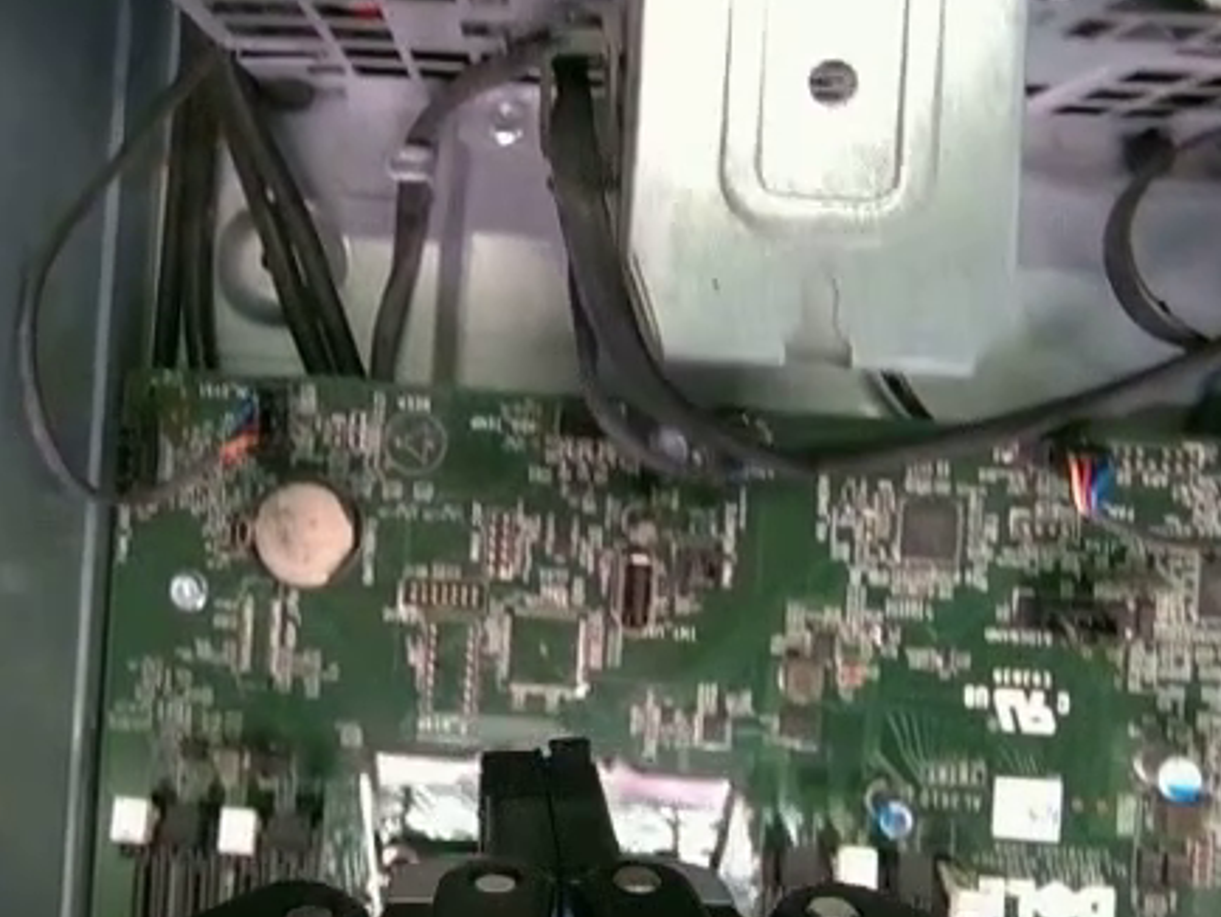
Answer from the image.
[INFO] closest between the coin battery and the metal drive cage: the metal drive cage
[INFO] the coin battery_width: 0.020 metres
